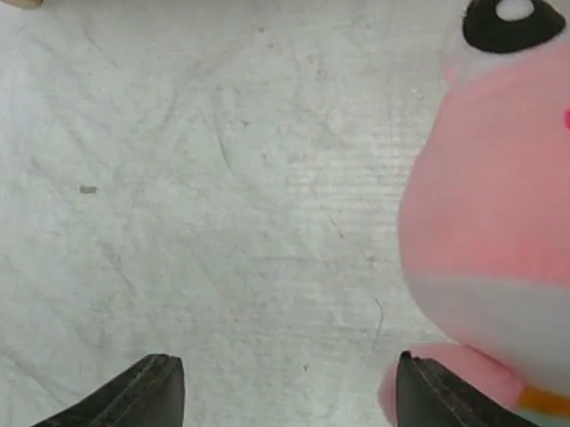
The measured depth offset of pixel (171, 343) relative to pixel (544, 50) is 12.5 cm.
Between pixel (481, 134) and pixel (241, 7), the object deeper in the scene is pixel (241, 7).
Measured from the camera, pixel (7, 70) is 34.5 cm away.
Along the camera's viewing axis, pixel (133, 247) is 31.1 cm out.
